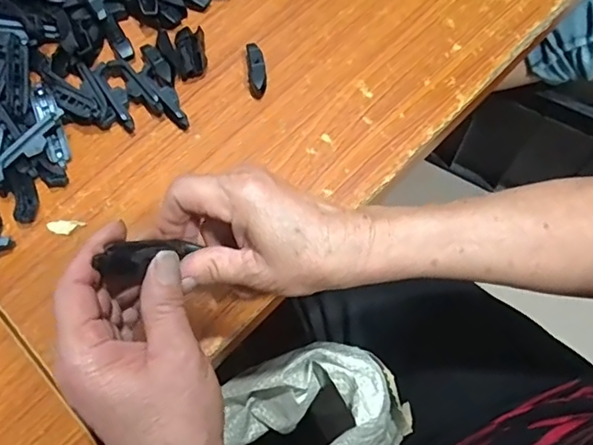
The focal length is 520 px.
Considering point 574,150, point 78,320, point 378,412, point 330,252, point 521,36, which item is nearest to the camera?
point 78,320

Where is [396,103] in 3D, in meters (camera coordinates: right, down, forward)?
(0.084, -0.100, 0.446)

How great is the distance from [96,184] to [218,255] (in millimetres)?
180

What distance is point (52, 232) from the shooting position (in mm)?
407

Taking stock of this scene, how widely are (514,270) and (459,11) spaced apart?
27.6 cm

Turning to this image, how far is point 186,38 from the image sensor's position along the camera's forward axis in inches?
18.21

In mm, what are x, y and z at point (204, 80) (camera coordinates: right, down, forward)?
(-83, -128, 463)

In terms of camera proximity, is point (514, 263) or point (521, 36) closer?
point (514, 263)

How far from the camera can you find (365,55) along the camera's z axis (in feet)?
1.530

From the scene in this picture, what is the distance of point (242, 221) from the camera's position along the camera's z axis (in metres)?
0.287

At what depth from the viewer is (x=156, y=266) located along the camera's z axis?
0.902 ft

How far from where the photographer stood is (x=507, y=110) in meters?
0.855

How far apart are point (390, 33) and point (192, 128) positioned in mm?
197

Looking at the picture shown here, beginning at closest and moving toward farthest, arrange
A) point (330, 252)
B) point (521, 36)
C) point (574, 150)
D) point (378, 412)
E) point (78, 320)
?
point (78, 320) < point (330, 252) < point (378, 412) < point (521, 36) < point (574, 150)

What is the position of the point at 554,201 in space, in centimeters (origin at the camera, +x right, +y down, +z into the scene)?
(15.3, -1.2, 31.9)

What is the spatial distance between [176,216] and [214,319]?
0.104 m

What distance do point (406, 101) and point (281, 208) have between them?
0.210m

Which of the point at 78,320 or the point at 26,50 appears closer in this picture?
the point at 78,320

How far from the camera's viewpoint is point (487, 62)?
45.8cm

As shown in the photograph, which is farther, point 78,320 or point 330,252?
point 330,252

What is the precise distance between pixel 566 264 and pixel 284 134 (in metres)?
0.232

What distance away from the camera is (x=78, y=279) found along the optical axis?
264mm

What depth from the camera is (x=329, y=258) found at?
294 mm
